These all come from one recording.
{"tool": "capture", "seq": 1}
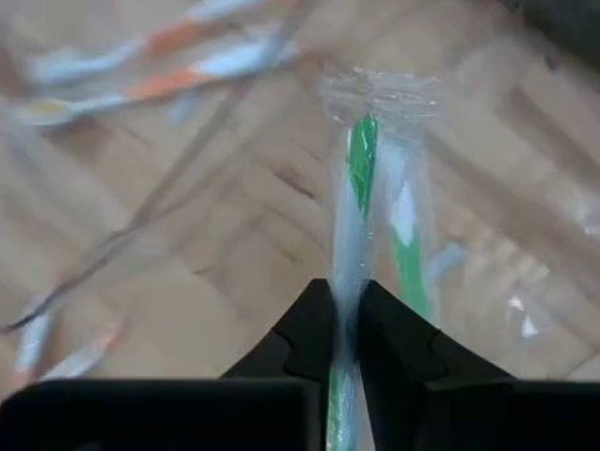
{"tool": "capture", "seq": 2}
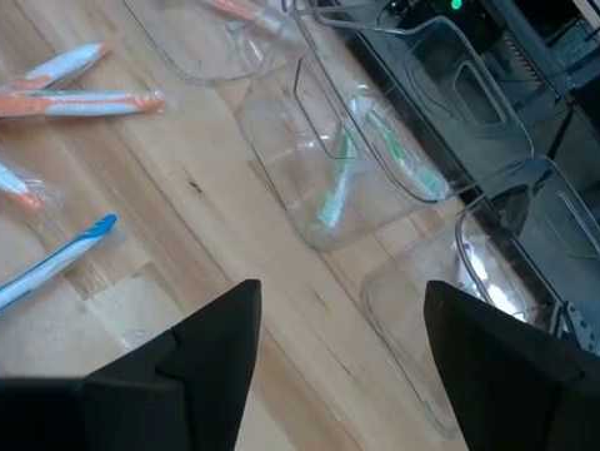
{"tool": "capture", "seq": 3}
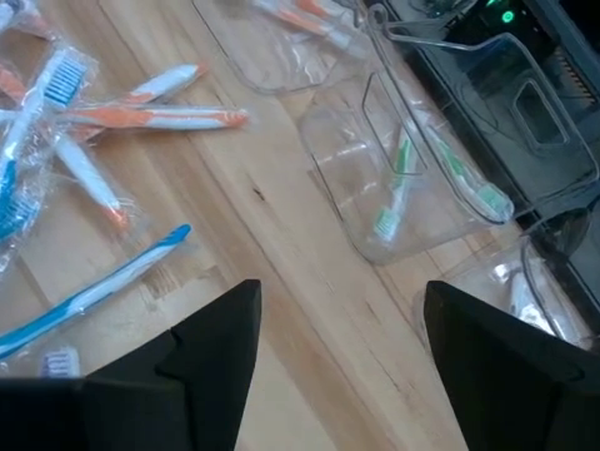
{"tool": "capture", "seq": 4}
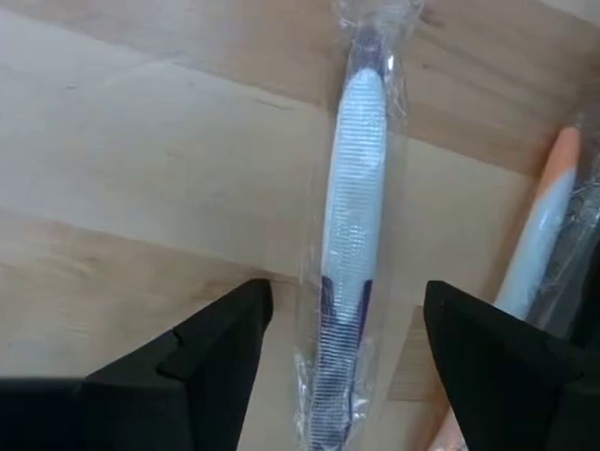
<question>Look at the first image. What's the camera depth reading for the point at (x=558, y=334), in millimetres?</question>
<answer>216</answer>
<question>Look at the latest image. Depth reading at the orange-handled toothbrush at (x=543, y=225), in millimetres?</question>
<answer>103</answer>
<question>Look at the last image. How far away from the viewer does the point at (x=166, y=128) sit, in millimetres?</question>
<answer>92</answer>
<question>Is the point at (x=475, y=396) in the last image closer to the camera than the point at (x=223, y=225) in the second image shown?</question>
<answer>Yes</answer>
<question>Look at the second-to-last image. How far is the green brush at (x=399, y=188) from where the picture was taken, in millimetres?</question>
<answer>280</answer>
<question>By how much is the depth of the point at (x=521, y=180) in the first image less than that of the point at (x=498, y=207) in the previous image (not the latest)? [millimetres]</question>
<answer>66</answer>
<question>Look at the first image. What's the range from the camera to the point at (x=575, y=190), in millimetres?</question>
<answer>212</answer>
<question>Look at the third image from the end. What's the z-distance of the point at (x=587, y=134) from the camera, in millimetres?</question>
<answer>3373</answer>
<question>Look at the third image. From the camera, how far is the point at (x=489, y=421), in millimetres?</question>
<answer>75</answer>
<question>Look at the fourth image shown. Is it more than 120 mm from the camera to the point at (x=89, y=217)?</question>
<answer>No</answer>
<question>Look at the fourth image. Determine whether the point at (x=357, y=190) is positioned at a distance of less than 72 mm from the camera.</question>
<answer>No</answer>
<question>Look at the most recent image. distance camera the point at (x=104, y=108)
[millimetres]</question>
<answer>90</answer>
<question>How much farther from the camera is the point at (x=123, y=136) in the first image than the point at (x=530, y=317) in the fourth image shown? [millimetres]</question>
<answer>153</answer>
